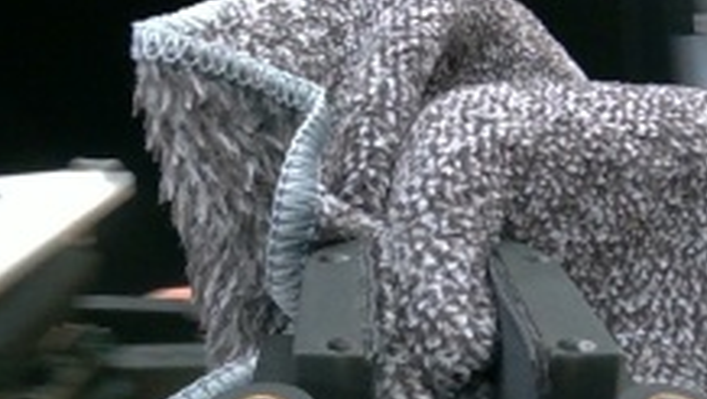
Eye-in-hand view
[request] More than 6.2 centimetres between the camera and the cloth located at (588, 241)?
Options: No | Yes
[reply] Yes
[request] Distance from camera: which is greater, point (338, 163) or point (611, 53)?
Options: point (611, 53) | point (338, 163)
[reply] point (611, 53)
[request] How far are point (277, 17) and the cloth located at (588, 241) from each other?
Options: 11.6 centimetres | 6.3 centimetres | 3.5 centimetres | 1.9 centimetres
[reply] 6.3 centimetres
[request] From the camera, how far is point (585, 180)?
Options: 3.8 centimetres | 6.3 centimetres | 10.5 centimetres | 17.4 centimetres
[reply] 10.5 centimetres
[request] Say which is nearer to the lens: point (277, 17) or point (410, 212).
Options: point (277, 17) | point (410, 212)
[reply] point (410, 212)
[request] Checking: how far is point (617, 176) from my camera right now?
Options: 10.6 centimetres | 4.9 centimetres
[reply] 10.6 centimetres
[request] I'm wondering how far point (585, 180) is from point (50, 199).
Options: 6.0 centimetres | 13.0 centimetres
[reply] 13.0 centimetres
